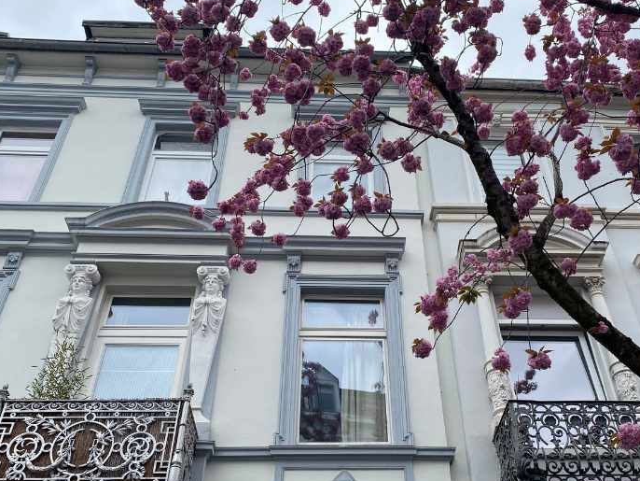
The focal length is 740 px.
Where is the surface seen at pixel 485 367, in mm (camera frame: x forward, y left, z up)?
(8879, -2019, -1546)

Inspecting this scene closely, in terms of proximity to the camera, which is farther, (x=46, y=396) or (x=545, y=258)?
(x=46, y=396)

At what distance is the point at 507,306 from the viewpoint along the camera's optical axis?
6.16 m

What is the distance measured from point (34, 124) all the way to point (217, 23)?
6.77 metres

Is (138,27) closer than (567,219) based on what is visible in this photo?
No

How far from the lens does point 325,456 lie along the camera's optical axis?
8.08 metres

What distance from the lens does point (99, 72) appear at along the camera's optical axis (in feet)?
44.0

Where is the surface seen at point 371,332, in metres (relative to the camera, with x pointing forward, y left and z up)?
(9.52, -0.67, -1.19)

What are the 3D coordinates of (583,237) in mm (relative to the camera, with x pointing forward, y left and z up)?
(10444, -3785, 44)

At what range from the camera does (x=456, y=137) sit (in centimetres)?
1226

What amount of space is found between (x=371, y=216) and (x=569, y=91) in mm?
4254

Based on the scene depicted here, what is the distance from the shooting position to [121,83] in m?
13.2

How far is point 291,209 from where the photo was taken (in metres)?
10.6

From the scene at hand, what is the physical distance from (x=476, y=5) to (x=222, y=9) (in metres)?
2.28

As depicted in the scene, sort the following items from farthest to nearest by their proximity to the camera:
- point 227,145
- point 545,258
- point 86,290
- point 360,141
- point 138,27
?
1. point 138,27
2. point 227,145
3. point 86,290
4. point 360,141
5. point 545,258

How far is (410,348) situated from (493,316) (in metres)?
1.28

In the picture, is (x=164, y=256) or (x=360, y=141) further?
(x=164, y=256)

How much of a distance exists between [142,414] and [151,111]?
638 centimetres

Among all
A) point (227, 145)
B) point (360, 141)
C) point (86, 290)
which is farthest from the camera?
point (227, 145)

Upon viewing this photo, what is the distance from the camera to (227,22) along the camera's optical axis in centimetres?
707

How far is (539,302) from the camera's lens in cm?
981

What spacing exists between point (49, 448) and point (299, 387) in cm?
284

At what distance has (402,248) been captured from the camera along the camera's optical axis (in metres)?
10.2
